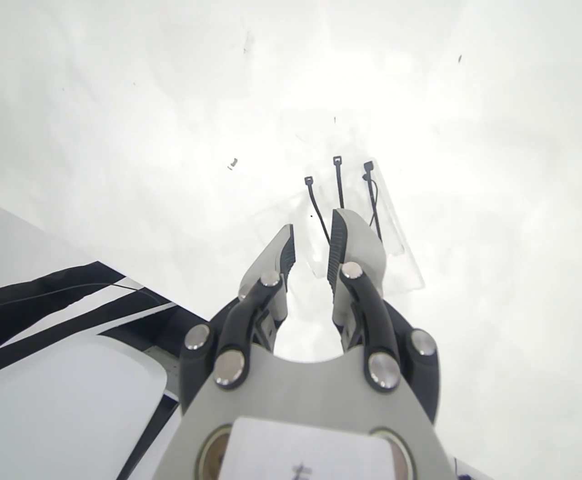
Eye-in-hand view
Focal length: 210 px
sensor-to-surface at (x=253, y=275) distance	95 millimetres
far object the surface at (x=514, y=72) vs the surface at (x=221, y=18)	The surface at (x=221, y=18)
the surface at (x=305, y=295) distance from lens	206 millimetres
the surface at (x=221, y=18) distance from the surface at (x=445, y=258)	237 millimetres
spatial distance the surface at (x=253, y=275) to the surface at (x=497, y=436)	338 millimetres
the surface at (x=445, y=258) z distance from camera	162 millimetres
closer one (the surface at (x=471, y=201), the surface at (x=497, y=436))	The surface at (x=471, y=201)
